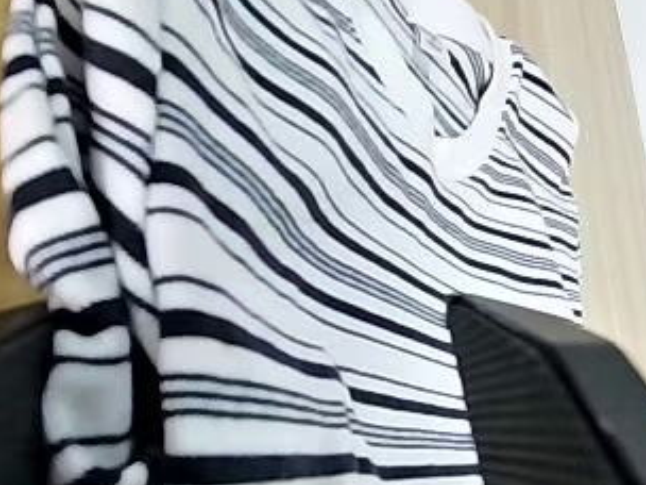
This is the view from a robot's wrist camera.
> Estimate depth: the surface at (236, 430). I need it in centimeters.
9.7 cm
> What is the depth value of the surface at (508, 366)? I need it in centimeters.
8.5 cm
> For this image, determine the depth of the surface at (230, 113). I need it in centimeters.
14.0 cm
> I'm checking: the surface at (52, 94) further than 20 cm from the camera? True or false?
false
